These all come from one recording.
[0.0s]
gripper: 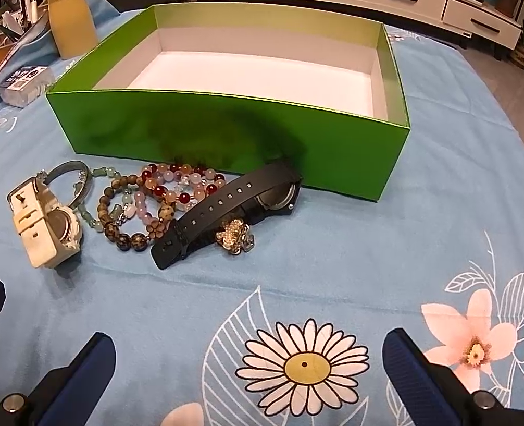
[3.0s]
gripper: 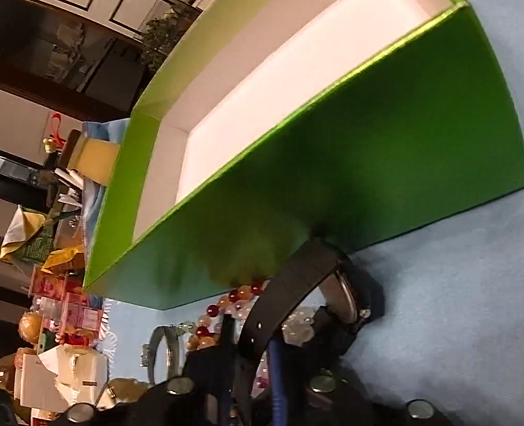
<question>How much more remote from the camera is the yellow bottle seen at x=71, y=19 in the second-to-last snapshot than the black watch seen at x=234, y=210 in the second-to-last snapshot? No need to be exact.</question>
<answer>146 millimeters</answer>
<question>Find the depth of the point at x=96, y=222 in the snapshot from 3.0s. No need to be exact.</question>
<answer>451 millimeters</answer>
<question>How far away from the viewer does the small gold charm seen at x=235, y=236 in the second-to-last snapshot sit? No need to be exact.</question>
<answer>200 millimeters</answer>
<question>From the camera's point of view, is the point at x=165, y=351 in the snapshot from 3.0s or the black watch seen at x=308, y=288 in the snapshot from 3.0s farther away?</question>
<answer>The point at x=165, y=351 in the snapshot from 3.0s</answer>
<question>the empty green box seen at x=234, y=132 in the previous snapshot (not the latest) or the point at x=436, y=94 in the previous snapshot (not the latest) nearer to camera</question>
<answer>The empty green box seen at x=234, y=132 in the previous snapshot (not the latest)</answer>
